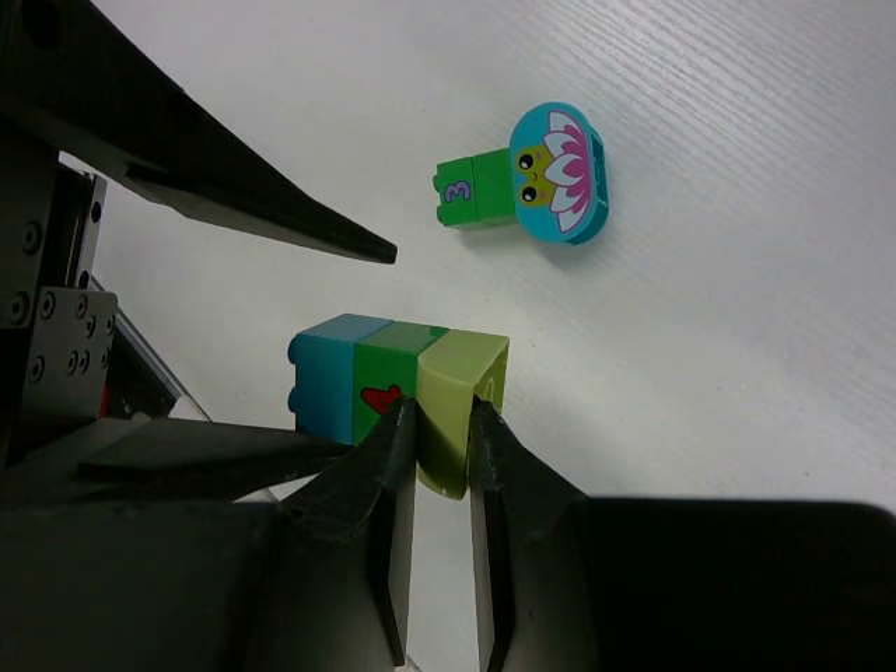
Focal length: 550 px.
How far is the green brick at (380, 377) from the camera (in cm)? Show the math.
True size: about 3.7 cm
Edges: (352, 435), (408, 324)
Size in the image = sqrt((408 - 352)^2 + (435 - 324)^2) = 124 px
Depth = focal length * true size / size in the image = 550 * 3.7 / 124 = 16.4 cm
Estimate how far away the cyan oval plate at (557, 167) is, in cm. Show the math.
True size: about 6.3 cm
Edges: (551, 102), (566, 243)
Size in the image = sqrt((566 - 551)^2 + (243 - 102)^2) = 142 px
Depth = focal length * true size / size in the image = 550 * 6.3 / 142 = 24.4 cm
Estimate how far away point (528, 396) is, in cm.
29.6
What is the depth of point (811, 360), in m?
0.237
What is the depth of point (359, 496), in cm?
8.2
